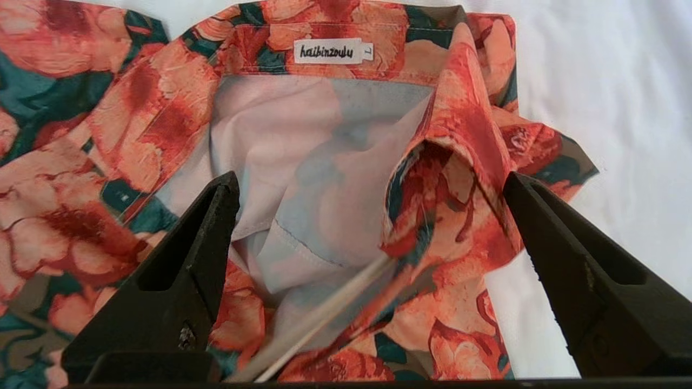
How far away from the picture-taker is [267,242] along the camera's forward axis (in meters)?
0.227

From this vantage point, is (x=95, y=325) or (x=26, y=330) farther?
(x=26, y=330)

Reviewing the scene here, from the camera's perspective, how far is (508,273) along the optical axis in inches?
10.51

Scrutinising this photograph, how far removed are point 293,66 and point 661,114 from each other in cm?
26.6

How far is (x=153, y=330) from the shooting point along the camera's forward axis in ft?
0.212

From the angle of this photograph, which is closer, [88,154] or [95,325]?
[95,325]

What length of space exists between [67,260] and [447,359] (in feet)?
0.892

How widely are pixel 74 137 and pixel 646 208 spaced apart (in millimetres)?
427

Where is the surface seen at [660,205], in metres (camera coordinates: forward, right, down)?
(0.255, 0.232, 0.007)

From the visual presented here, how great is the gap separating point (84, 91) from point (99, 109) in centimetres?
3.3

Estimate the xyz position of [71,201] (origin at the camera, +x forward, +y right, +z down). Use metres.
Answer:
(0.245, -0.197, 0.004)

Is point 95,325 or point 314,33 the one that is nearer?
point 95,325

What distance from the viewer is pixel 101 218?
23.9 cm

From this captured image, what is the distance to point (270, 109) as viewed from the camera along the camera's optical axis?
0.255 metres

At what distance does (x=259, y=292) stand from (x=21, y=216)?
17.2cm

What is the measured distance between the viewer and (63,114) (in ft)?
0.855

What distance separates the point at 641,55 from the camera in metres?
0.242

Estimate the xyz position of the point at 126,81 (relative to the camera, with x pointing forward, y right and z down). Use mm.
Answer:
(241, -155, -80)

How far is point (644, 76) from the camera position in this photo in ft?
0.797

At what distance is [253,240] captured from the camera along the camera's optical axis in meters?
0.265
